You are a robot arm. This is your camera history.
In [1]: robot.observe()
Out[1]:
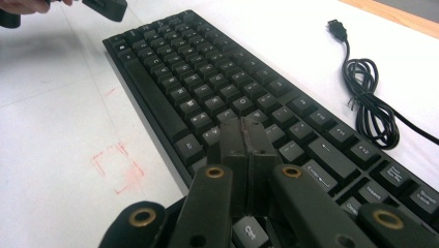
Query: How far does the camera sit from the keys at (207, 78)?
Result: 21.6 cm.
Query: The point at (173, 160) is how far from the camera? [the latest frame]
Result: 16.4 cm.
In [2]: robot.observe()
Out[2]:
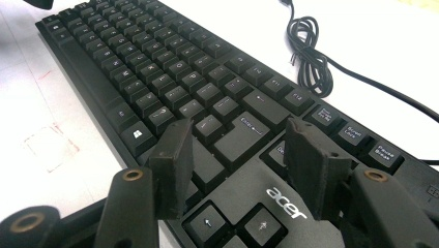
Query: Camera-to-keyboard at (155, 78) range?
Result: 18.0 cm.
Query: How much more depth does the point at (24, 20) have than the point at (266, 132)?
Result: 14.7 cm.
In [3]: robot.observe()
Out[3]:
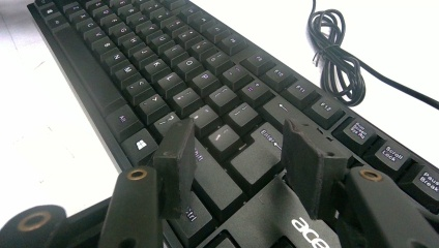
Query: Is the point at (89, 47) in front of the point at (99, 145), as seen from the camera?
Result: Nope.
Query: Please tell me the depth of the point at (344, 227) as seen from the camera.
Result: 6.6 cm.
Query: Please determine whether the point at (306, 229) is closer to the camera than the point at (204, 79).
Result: Yep.
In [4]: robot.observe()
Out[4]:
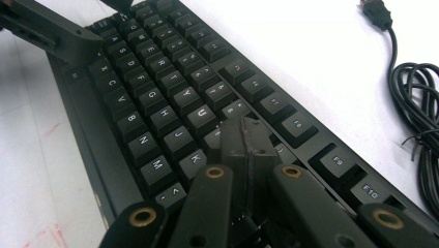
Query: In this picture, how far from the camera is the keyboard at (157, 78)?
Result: 16.1 cm.
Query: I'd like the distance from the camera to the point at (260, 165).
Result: 7.6 cm.
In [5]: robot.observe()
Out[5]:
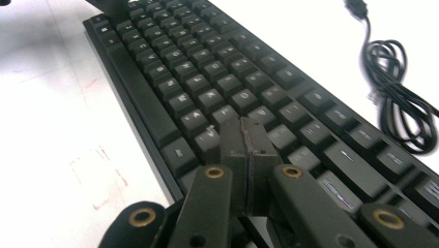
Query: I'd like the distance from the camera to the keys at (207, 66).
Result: 17.8 cm.
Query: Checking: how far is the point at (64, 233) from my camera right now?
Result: 13.0 cm.
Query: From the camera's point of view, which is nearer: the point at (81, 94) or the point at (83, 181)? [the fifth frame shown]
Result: The point at (83, 181).
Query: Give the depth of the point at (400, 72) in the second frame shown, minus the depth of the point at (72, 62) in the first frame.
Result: -6.8 cm.
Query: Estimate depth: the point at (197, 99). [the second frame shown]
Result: 16.4 cm.
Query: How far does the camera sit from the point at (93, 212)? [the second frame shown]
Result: 6.3 cm.
